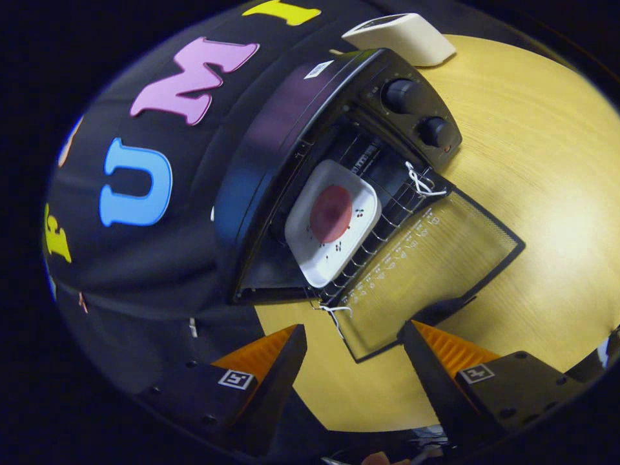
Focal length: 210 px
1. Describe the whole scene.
A black toaster oven sits on a light wooden table with its door lowered, and a pale dish with a reddish round patch rests inside on the wire rack. Colorful letters are on a dark cloth to the left, and a whitish object sits behind the oven. Two black and orange gripper jaws reach in from the bottom of the view.
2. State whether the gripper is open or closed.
The gripper is open, with a wide gap between its two jaws.
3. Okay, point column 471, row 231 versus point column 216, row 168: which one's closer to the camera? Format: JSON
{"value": "point column 471, row 231"}
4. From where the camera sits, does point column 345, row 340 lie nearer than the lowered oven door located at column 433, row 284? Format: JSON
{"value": false}
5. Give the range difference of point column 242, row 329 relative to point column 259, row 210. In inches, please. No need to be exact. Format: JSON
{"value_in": 26}
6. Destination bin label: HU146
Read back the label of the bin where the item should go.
HU146
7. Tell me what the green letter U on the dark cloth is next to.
The letter U is blue rather than green, and it is next to a pink letter M.
